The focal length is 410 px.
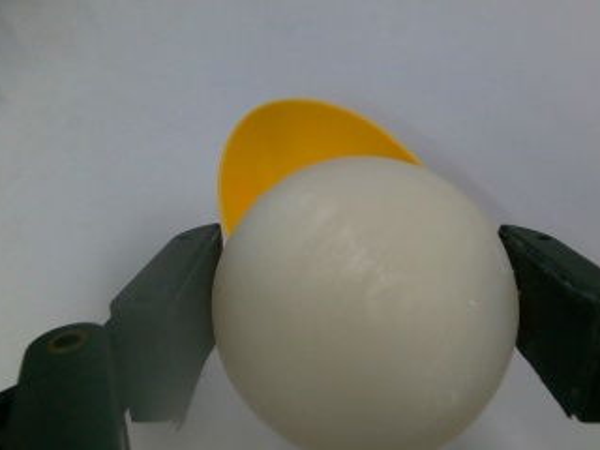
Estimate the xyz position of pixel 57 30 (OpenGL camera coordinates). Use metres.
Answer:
(-0.169, 0.136, -0.293)

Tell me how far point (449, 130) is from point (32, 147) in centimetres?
24.5

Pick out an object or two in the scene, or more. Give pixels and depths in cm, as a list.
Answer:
- cup [297,149]: 17.5 cm
- cream-white ball [364,300]: 7.1 cm

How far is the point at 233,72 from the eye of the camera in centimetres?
25.0

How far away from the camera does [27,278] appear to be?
222mm

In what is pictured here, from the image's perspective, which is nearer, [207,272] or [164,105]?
[207,272]

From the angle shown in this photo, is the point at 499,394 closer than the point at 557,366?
No

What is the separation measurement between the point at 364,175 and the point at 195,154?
6.64 inches

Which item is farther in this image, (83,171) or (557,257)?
(83,171)

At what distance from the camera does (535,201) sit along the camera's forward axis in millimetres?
186

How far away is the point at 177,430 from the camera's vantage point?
0.180m

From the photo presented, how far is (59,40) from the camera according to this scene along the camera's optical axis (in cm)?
29.0

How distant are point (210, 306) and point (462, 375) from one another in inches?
2.01

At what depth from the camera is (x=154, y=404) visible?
7.0 centimetres

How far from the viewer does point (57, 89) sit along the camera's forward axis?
0.271 m

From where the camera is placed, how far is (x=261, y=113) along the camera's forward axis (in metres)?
0.166

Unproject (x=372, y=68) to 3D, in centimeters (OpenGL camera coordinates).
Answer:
(4.2, 9.0, -23.1)
